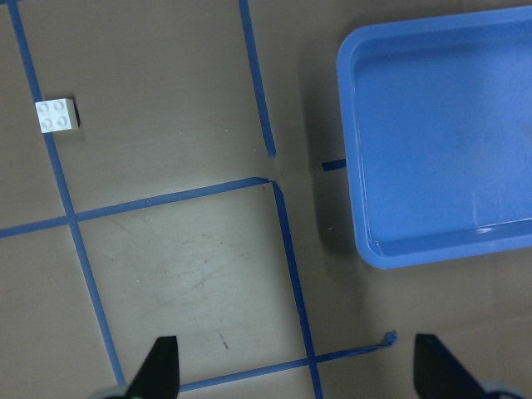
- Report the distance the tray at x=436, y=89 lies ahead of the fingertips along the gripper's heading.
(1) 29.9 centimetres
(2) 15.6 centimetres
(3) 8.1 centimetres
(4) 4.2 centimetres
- 1
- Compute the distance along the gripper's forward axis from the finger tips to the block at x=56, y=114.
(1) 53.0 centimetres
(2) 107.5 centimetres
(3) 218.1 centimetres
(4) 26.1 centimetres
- 4
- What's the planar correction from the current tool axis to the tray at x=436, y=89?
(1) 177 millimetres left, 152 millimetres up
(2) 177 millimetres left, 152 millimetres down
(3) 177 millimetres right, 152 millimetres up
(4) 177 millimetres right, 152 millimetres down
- 3
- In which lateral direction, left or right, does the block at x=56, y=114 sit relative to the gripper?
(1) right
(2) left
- 2
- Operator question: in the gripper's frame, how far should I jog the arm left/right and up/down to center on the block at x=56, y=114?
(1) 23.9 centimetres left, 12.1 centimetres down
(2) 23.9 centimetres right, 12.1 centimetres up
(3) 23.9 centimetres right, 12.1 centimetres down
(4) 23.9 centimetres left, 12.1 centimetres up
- 4
